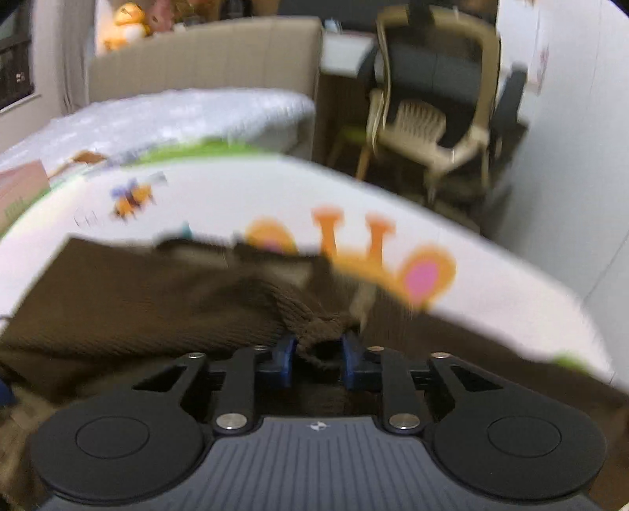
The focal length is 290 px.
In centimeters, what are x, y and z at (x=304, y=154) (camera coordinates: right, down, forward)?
(-6.6, -48.3, 121.7)

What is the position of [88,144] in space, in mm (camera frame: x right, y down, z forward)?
(-606, -319, 540)

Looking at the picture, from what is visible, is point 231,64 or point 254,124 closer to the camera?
point 254,124

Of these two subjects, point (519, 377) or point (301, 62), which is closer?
point (519, 377)

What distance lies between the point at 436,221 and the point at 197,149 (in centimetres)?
33.9

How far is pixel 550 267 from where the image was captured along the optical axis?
73.8 centimetres

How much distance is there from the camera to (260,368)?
0.276ft

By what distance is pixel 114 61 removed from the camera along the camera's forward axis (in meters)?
1.045

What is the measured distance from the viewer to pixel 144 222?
264 millimetres

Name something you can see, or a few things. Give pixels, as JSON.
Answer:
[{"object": "sweater", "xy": [157, 303]}]

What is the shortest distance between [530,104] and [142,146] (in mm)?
1356

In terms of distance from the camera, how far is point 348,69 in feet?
3.285

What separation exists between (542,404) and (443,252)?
21.1cm

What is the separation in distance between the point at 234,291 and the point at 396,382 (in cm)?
9.2

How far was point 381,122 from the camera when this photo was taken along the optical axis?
38.69 inches

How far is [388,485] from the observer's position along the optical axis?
0.037 meters

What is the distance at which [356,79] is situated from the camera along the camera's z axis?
109.2cm

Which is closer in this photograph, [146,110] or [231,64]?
[146,110]
